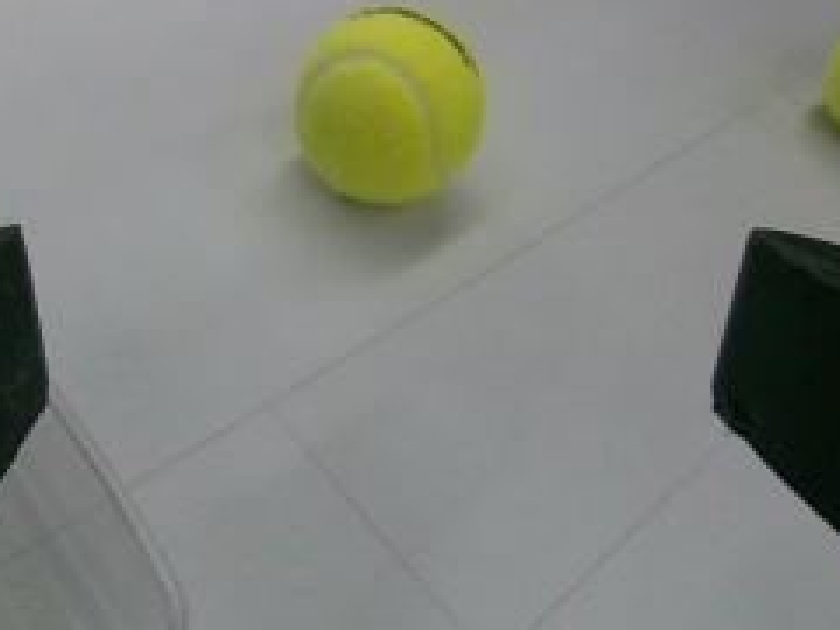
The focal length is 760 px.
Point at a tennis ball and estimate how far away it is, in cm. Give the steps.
Position in the image: (390, 96)
Opposite edges: (318, 174), (454, 38)
Apparent size = √((454 - 318)² + (174 - 38)²) = 192 px
True size ≈ 6.1 cm
Distance from the camera = focal length × true size / apparent size = 760 × 6.1 / 192 = 24.1 cm
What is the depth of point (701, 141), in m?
0.328
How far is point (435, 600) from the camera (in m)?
0.189
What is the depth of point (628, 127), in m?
0.329
